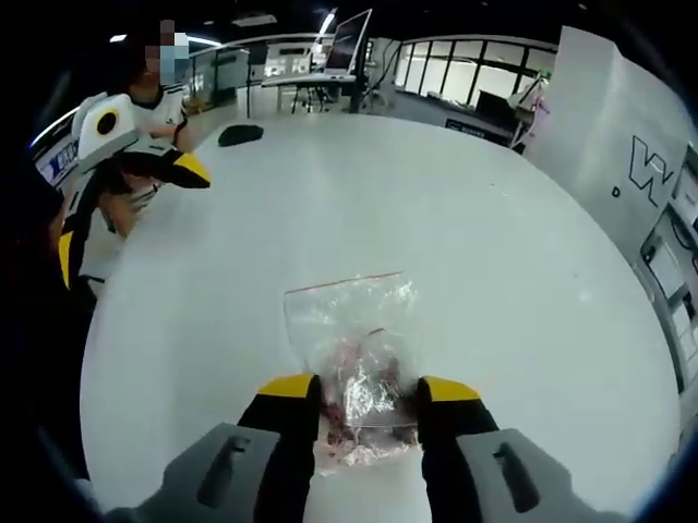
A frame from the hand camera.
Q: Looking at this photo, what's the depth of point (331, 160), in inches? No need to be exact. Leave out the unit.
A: 13
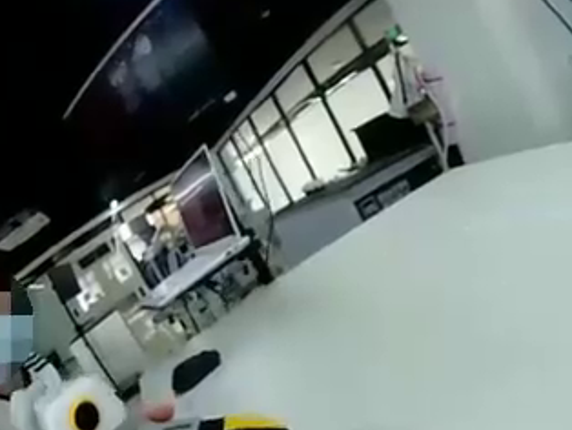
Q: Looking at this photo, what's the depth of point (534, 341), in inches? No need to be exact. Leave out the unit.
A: 10
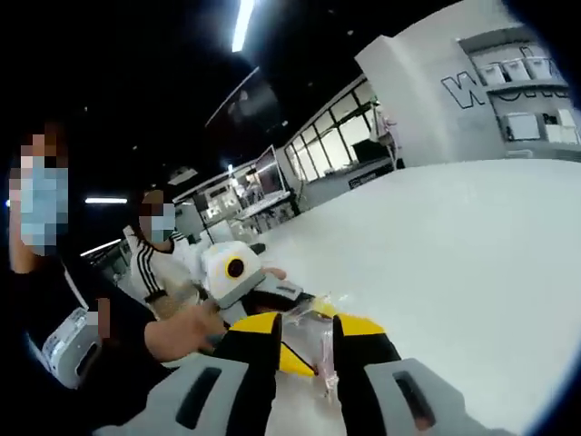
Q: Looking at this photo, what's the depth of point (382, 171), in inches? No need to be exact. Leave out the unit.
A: 102
